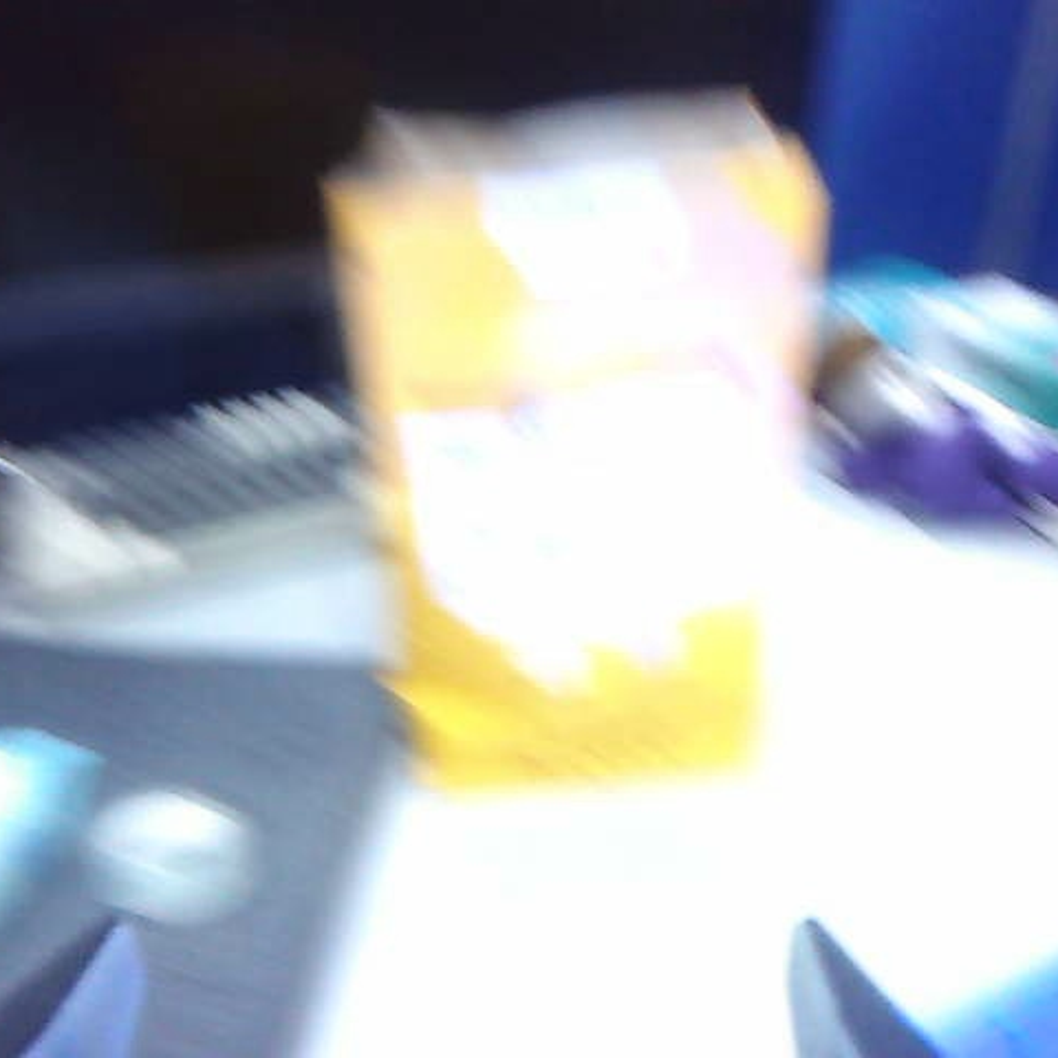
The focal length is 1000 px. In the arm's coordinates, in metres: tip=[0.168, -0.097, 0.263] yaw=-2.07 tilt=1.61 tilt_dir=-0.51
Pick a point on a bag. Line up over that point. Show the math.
Bag: pixel (580, 441)
Going straight down, the gripper lands: below the picture
Error right in the picture ≈ 0.014 m
Error up in the picture ≈ 0.255 m
Picture right, in the arm's axes = (cos(yaw), sin(yaw)) = (cos(-2.07), sin(-2.07)) = (-0.479, -0.878)
Picture up, in the arm's axes = (-sin(yaw), cos(yaw)) = (0.878, -0.479)
Move = error right · picture right + error up · picture up = 0.014 · (-0.479, -0.878) + 0.255 · (0.878, -0.479) = (0.217, -0.134) m
New position = tip + move = (0.168, -0.097) + (0.217, -0.134) = (0.385, -0.231) m
Distance to move = √(0.217² + (-0.134)²) = 0.255 m
Lined up before moving (within 0.02 m)? 0.255 ≥ 0.02, so no
